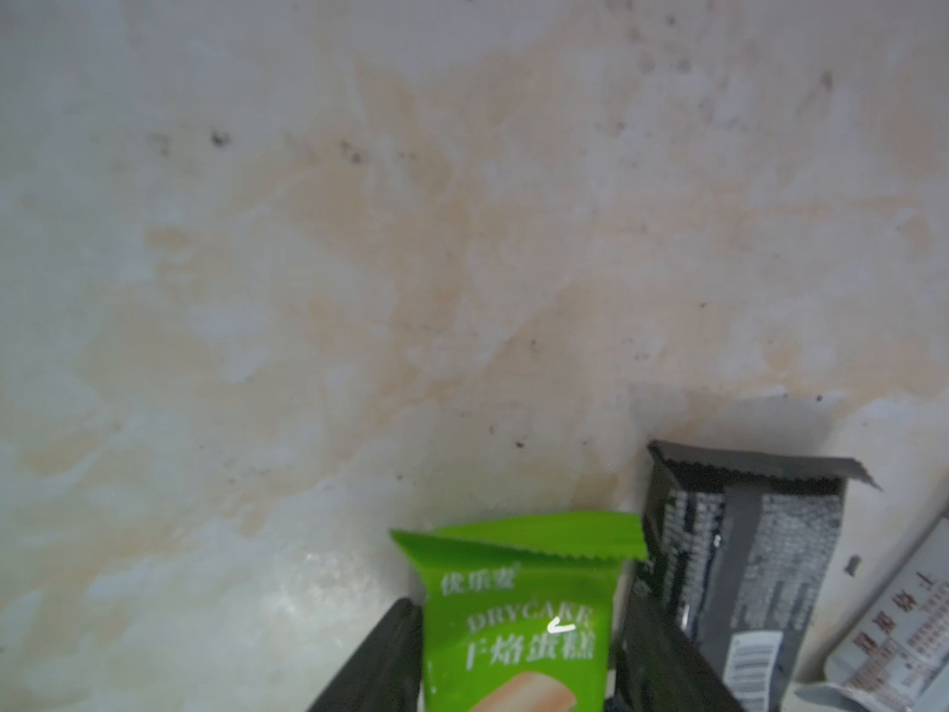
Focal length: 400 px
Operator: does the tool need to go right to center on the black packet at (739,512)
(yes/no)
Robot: Yes
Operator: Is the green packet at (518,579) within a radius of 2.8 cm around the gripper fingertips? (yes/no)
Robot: Yes
